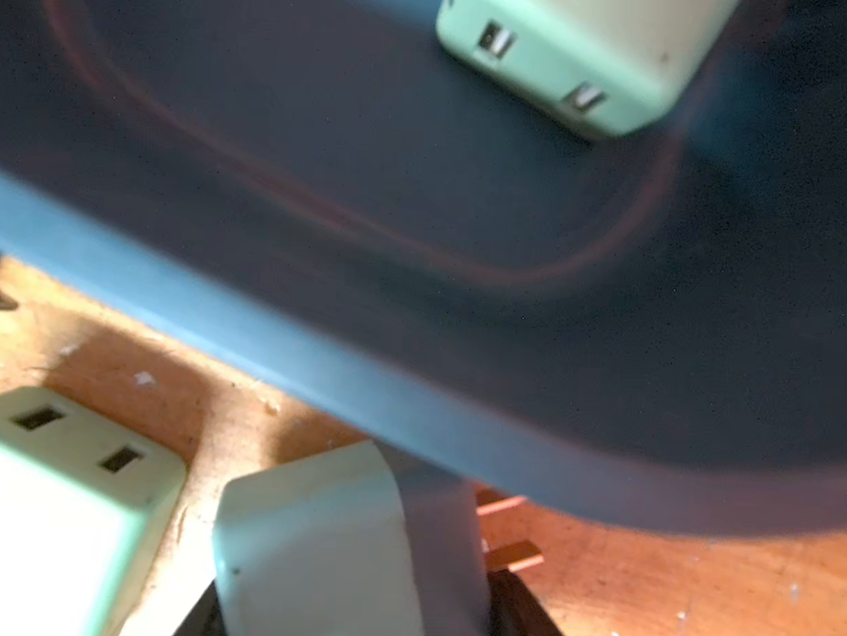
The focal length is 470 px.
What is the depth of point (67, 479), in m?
0.08
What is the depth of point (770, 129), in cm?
8.5
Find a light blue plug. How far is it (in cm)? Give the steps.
Location: (320, 563)
Opposite edges: (223, 622), (484, 552)
Size in pixels = √((484 - 223)² + (622 - 552)²) = 270 px
Actual size ≈ 4.5 cm
Distance = focal length × actual size / size in pixels = 470 × 4.5 / 270 = 7.8 cm
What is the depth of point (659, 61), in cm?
7.0
